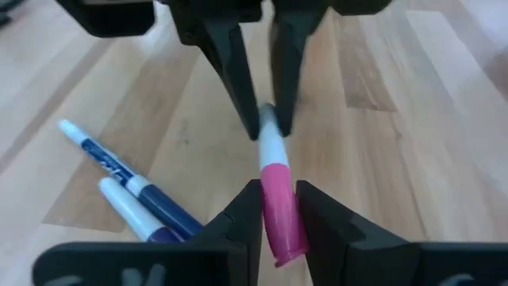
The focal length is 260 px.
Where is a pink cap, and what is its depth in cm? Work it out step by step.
Location: (276, 191)
Edges: (269, 164), (292, 259)
Span in pixels = sqrt((292 - 269)**2 + (259 - 164)**2) = 98 px
True span ~ 3.7 cm
Depth = focal length * true span / span in pixels = 260 * 3.7 / 98 = 9.8 cm
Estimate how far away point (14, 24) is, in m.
0.271
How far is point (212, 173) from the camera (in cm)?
16.0
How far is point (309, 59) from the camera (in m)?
0.240
